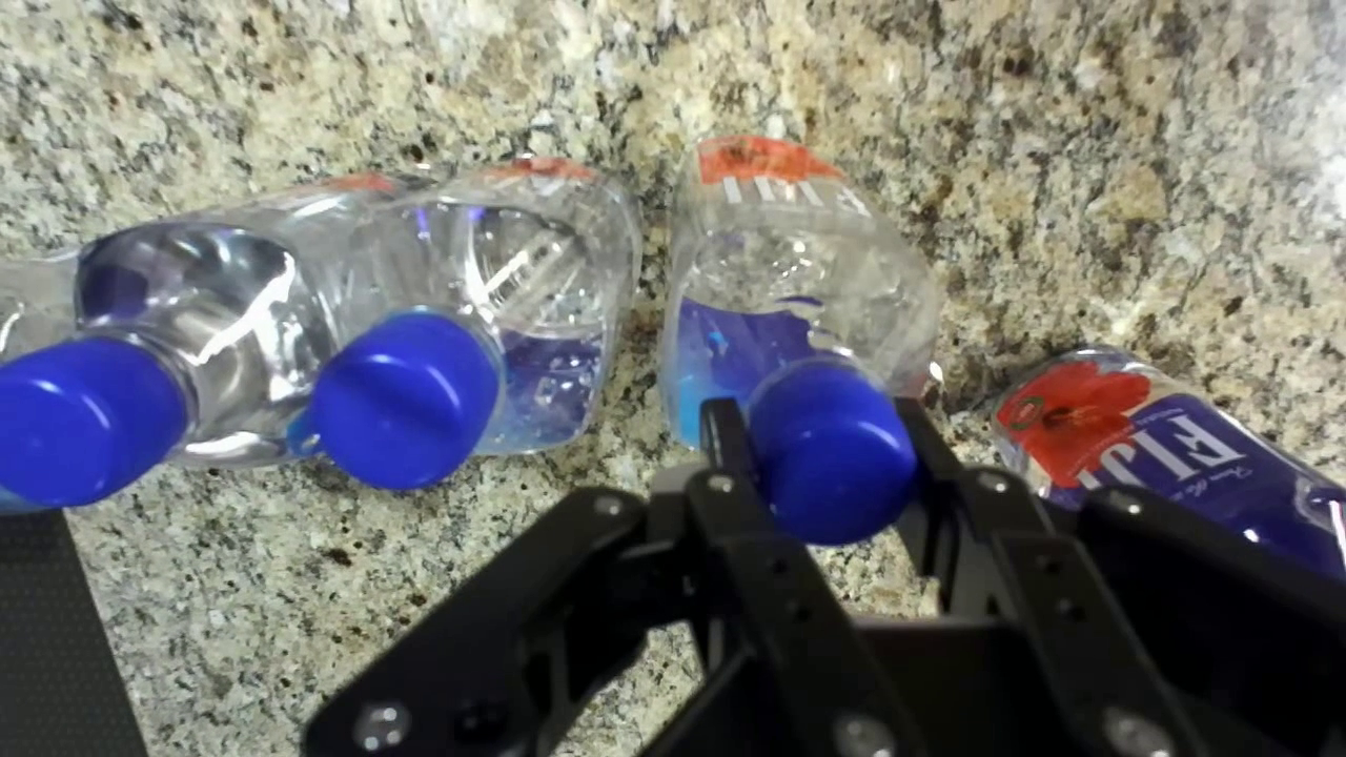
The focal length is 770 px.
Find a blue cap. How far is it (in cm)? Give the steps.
Pixel: (90, 395)
Opposite edges: (94, 338), (94, 500)
Size in pixels = 500 - 338 = 162 px
True size ≈ 3.1 cm
Depth = focal length * true size / size in pixels = 770 * 3.1 / 162 = 14.7 cm
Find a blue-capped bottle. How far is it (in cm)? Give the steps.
Pixel: (801, 322)
Opposite edges: (666, 320), (929, 361)
Size in pixels = sqrt((929 - 666)^2 + (361 - 320)^2) = 266 px
True size ≈ 6.8 cm
Depth = focal length * true size / size in pixels = 770 * 6.8 / 266 = 19.7 cm
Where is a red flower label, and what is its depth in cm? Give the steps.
Pixel: (1063, 418)
Opposite edges: (1030, 455), (1117, 372)
Size in pixels = sqrt((1117 - 1030)^2 + (455 - 372)^2) = 120 px
True size ≈ 4.3 cm
Depth = focal length * true size / size in pixels = 770 * 4.3 / 120 = 27.6 cm
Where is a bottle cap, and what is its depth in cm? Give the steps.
Pixel: (834, 450)
Opposite edges: (789, 369), (870, 535)
Size in pixels = sqrt((870 - 789)^2 + (535 - 369)^2) = 185 px
True size ≈ 3.6 cm
Depth = focal length * true size / size in pixels = 770 * 3.6 / 185 = 15.0 cm
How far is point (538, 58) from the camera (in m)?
0.284
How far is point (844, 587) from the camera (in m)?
0.360
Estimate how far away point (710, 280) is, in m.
0.195
